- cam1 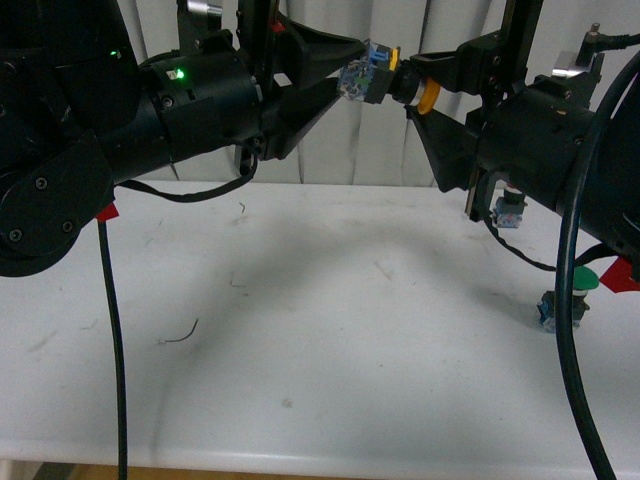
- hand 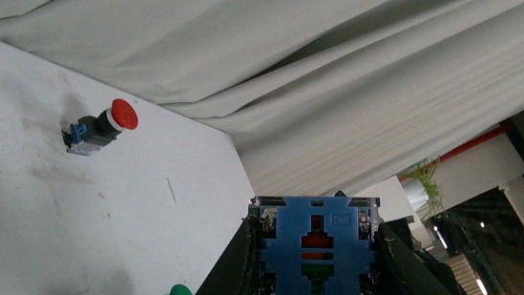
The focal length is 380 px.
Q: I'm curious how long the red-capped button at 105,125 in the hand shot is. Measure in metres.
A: 0.086 m
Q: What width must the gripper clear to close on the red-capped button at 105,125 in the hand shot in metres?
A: 0.034 m
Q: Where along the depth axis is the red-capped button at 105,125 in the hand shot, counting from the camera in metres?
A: 0.420 m
